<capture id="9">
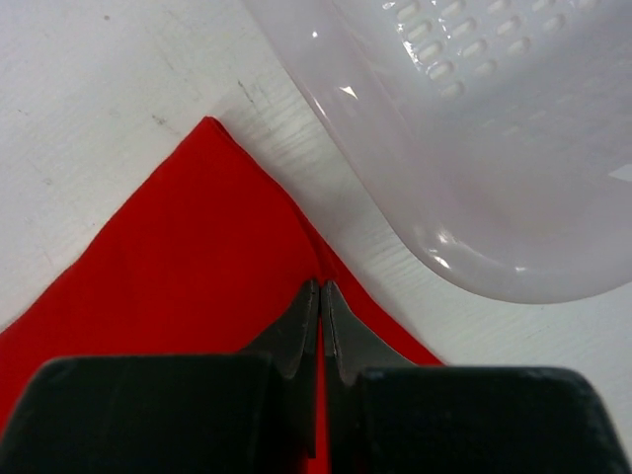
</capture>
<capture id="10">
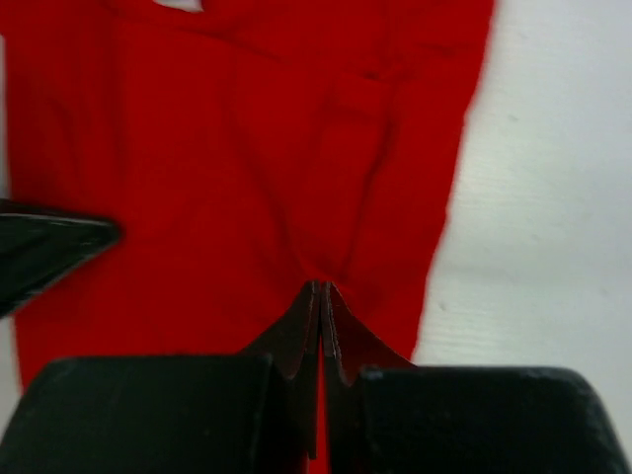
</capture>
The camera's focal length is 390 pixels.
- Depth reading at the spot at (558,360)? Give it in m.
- 0.225 m.
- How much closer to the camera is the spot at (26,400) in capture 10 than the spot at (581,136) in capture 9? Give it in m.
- 0.138 m.
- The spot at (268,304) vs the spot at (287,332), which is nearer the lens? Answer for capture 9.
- The spot at (287,332).
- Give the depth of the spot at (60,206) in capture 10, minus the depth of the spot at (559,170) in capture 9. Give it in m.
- 0.059 m.
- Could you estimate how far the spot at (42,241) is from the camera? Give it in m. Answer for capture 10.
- 0.202 m.
